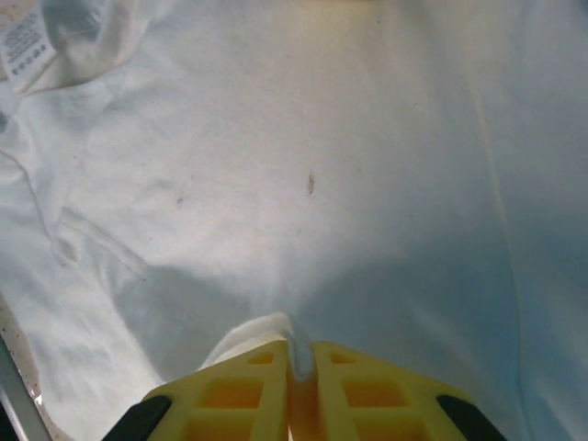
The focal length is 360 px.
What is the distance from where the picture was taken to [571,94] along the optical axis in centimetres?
9.6

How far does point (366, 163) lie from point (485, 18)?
5.3 cm

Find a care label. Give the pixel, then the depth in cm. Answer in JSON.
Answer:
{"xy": [23, 37], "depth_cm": 18.9}

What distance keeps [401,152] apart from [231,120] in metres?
0.067

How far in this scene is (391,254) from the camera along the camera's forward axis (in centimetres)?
12.0

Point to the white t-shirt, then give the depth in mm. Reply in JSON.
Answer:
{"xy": [303, 183], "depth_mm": 130}

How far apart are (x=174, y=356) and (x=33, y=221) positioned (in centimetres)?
11.5

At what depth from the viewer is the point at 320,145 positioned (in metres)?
0.127

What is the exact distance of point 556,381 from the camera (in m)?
0.103

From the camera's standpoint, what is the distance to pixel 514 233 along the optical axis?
0.104 metres

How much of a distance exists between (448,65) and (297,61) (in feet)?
0.167

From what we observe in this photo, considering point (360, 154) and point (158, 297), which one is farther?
point (158, 297)

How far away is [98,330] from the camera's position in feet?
0.601

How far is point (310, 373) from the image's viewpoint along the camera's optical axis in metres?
0.083

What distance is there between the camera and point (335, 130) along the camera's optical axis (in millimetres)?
124

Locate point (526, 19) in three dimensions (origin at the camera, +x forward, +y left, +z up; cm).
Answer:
(9.9, -6.4, 5.7)

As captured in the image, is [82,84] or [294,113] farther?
[82,84]

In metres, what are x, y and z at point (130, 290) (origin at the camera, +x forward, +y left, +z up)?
(0.172, 0.079, -0.032)

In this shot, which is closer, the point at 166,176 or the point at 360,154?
the point at 360,154
